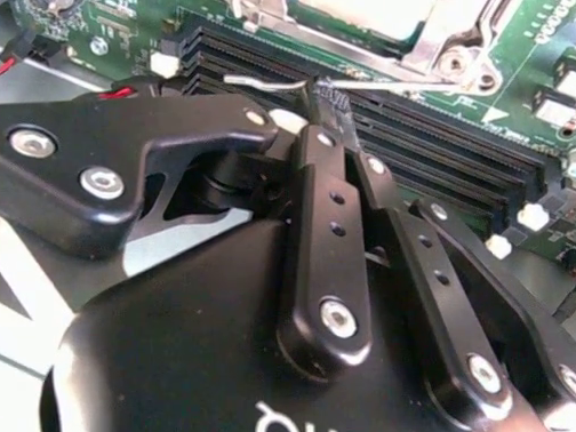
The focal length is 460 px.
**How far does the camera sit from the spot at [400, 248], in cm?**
Roughly 8.6 centimetres.

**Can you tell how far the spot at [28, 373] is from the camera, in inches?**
Roughly 5.1 inches.

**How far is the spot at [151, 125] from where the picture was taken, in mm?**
Roughly 87 millimetres.

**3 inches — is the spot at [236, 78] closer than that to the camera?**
No.

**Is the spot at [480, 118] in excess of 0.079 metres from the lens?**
Yes.

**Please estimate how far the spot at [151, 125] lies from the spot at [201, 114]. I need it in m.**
Roughly 0.014 metres.

